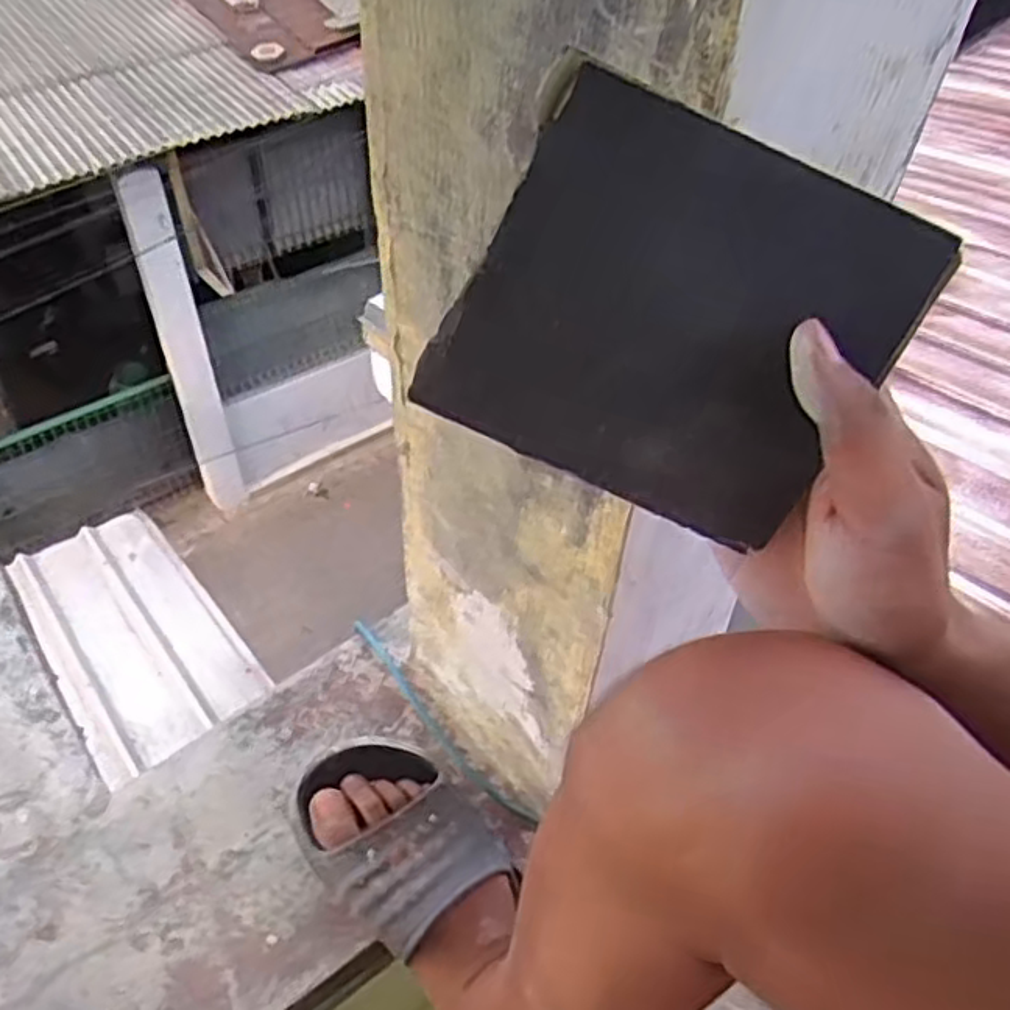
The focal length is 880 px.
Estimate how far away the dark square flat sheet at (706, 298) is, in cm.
26.4
